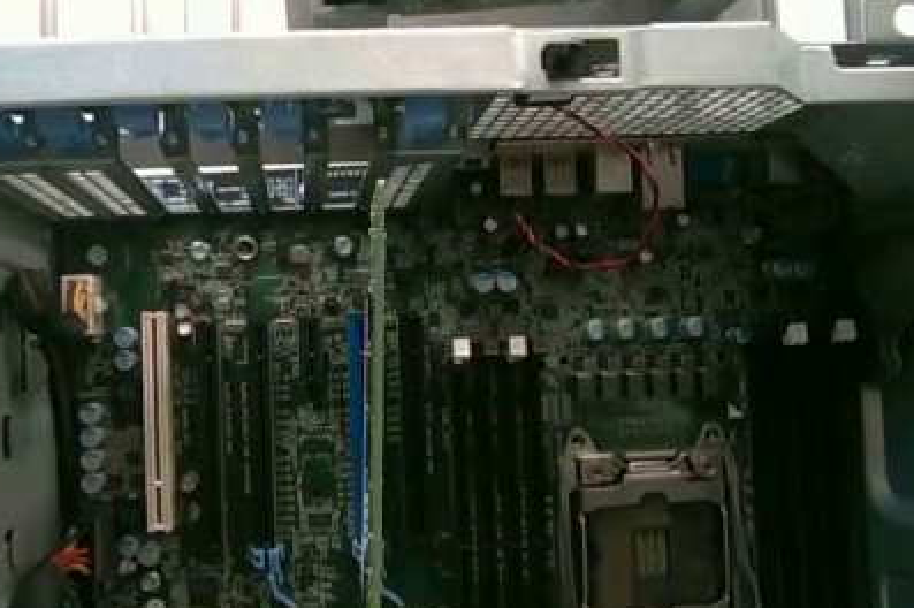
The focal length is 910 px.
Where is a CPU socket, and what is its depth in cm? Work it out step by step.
Location: (657, 556)
Edge pixels: (560, 556), (746, 546)
Apparent span = sqrt((746 - 560)^2 + (556 - 546)^2) = 186 px
Actual span ≈ 7.7 cm
Distance from the camera = focal length * actual span / apparent span = 910 * 7.7 / 186 = 37.7 cm
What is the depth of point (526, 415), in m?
0.367
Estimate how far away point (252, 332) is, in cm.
36.6
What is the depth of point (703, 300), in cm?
37.4
